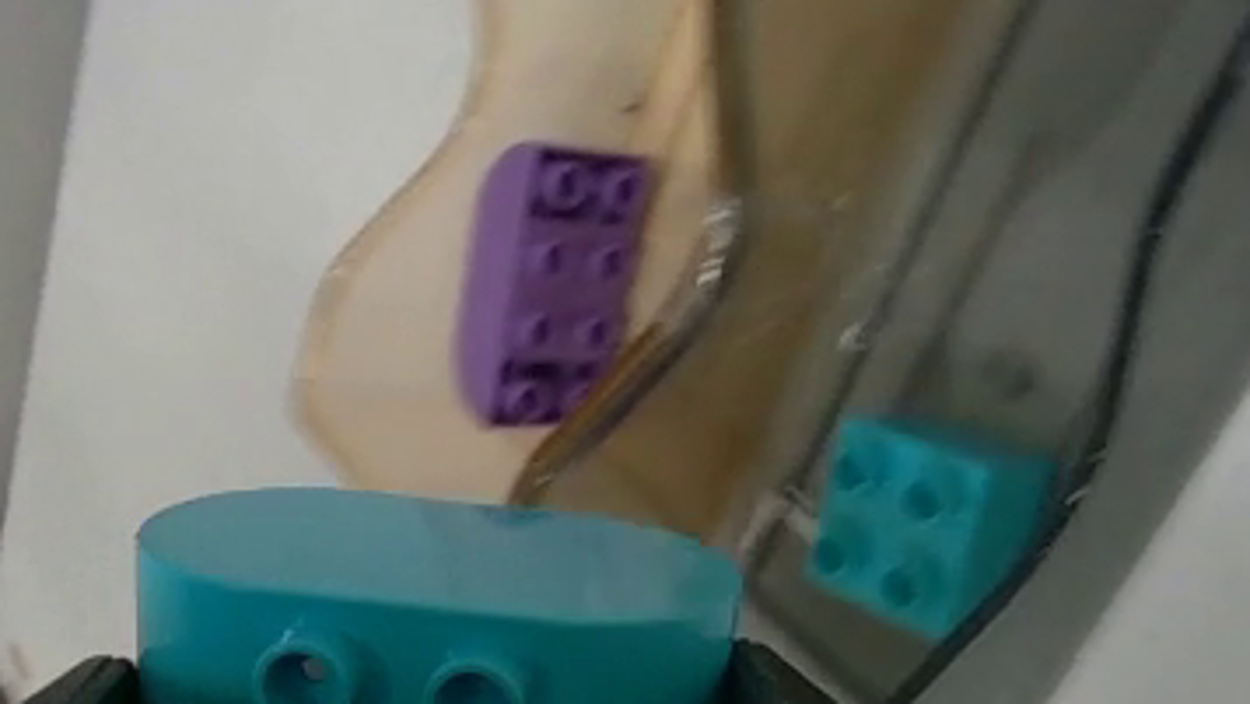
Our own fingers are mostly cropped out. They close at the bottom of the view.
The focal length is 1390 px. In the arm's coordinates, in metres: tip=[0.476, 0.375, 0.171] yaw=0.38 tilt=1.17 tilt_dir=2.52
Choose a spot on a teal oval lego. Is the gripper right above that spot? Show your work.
Teal oval lego: at (418, 702)
Going straight down, the gripper lands at: (929, 628)
Offset right in the picture ≈ 0.020 m (measured in the arm's xy plane; from this camera angle, the point appears left of the landing spot)
Offset up in the picture ≈ 0.001 m
Picture right, in the arm's axes = (cos(yaw), sin(yaw)) = (cos(0.38), sin(0.38)) = (0.929, 0.371)
Picture up, in the arm's axes = (-sin(yaw), cos(yaw)) = (-0.371, 0.929)
Move = offset right × picture right + offset up × picture up = 0.020 × (0.929, 0.371) + 0.001 × (-0.371, 0.929) = (0.018, 0.008) m
Goal = tip + move = (0.476, 0.375) + (0.018, 0.008) = (0.494, 0.383) m
Length of the move = √(0.018² + 0.008²) = 0.01970 m
Lined up (within 0.02 m)? 0.01970 < 0.02, so yes
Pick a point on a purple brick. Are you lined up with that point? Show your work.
Purple brick: at (558, 211)
Going straight down, the gripper lands at: (929, 628)
Offset right in the picture ≈ -0.101 m
Offset up in the picture ≈ 0.082 m
Picture right, in the arm's axes = (cos(yaw), sin(yaw)) = (cos(0.38), sin(0.38)) = (0.929, 0.371)
Picture up, in the arm's axes = (-sin(yaw), cos(yaw)) = (-0.371, 0.929)
Move = offset right × picture right + offset up × picture up = -0.101 × (0.929, 0.371) + 0.082 × (-0.371, 0.929) = (-0.124, 0.039) m
Goal = tip + move = (0.476, 0.375) + (-0.124, 0.039) = (0.352, 0.414) m
Length of the move = √((-0.124)² + 0.039²) = 0.130 m
Lined up (within 0.02 m)? 0.130 ≥ 0.02, so no
